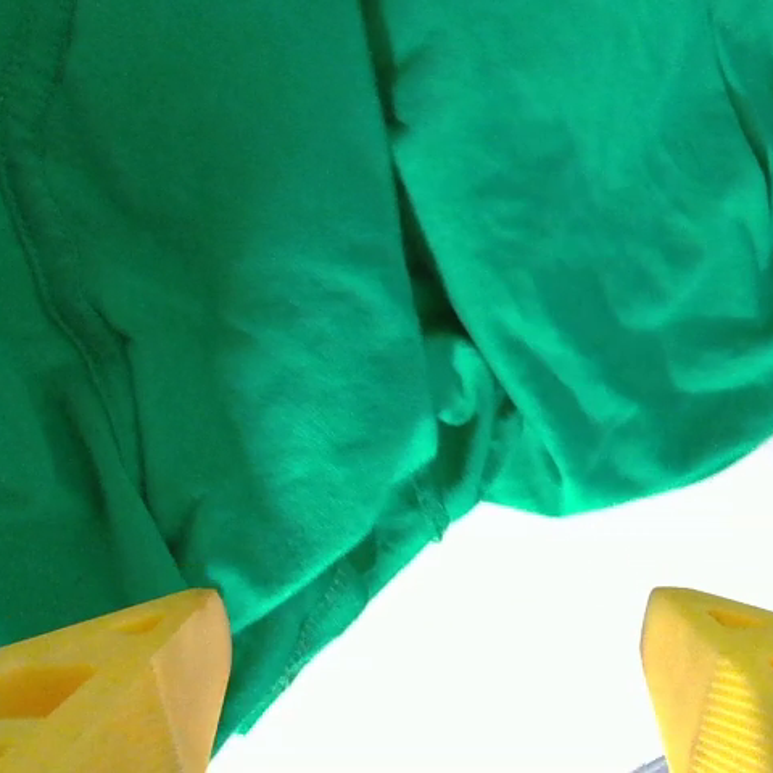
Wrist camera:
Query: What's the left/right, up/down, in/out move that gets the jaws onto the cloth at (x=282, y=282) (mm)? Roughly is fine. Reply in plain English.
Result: To bring the fingertips to the cloth at (x=282, y=282), the gripper must move 36 millimeters left, 28 millimeters up and 78 millimeters forward.
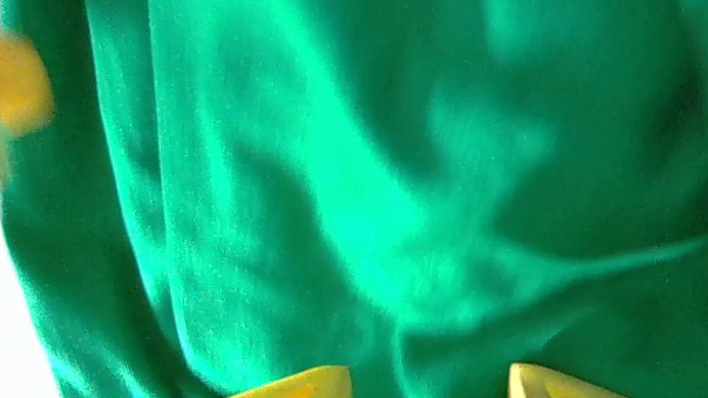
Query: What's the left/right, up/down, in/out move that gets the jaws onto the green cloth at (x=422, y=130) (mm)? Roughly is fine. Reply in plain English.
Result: To bring the fingertips to the green cloth at (x=422, y=130), the gripper must move 1 millimeter left, 44 millimeters up and 12 millimeters forward.
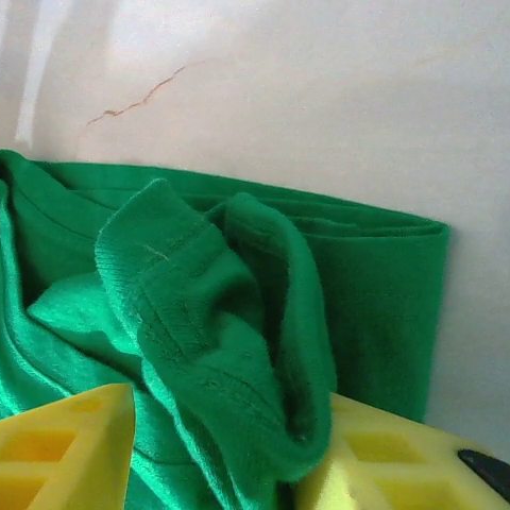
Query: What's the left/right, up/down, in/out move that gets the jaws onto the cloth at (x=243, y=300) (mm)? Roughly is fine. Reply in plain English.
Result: To bring the fingertips to the cloth at (x=243, y=300), the gripper must move 9 millimeters right, 15 millimeters up and 20 millimeters forward.
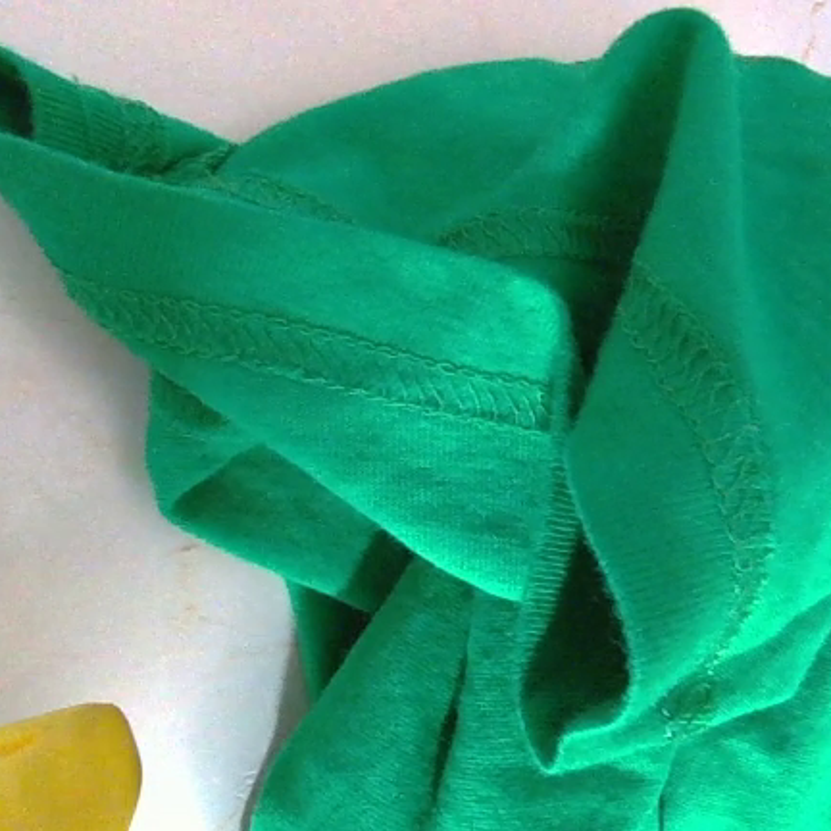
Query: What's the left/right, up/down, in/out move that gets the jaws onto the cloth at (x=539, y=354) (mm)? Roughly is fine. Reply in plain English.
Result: To bring the fingertips to the cloth at (x=539, y=354), the gripper must move 3 millimeters right, 43 millimeters up and 21 millimeters forward.
